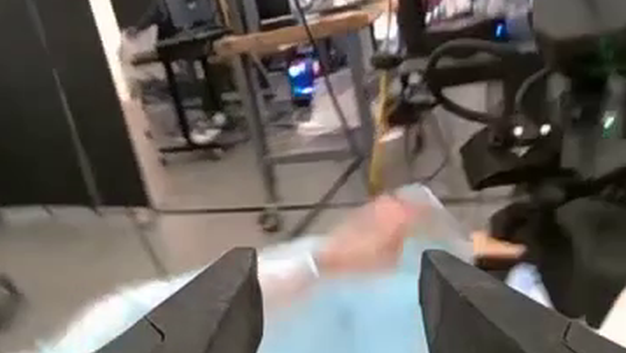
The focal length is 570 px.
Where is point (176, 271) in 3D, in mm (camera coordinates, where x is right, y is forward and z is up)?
(-659, 2713, -456)

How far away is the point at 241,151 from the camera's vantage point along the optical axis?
4.27 meters

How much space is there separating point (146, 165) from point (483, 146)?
133.83 inches

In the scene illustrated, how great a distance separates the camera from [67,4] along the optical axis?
3.14 metres

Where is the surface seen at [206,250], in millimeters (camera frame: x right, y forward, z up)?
(-539, 2845, -371)

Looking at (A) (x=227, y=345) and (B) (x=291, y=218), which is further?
(B) (x=291, y=218)

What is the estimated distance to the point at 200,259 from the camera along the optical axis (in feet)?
9.11

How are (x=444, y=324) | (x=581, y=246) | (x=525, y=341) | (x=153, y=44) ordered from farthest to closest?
1. (x=153, y=44)
2. (x=581, y=246)
3. (x=444, y=324)
4. (x=525, y=341)

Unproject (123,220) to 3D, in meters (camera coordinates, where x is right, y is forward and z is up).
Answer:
(-1.173, 3.480, -0.272)

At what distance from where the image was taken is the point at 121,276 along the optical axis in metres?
2.77

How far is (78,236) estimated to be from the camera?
338.5 cm

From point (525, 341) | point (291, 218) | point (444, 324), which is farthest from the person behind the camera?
point (291, 218)

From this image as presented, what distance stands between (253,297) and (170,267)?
9.162ft

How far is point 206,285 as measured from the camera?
0.09 metres

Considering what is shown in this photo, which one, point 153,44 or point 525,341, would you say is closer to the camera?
point 525,341

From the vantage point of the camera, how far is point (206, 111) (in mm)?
4143

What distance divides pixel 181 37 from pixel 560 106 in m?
3.33

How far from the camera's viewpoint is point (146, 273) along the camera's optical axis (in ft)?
9.05

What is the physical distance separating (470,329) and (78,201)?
3873 mm

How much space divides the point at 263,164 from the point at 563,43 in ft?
8.72

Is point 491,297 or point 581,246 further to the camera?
point 581,246

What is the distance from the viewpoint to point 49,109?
339.2 centimetres

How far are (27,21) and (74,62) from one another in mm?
335
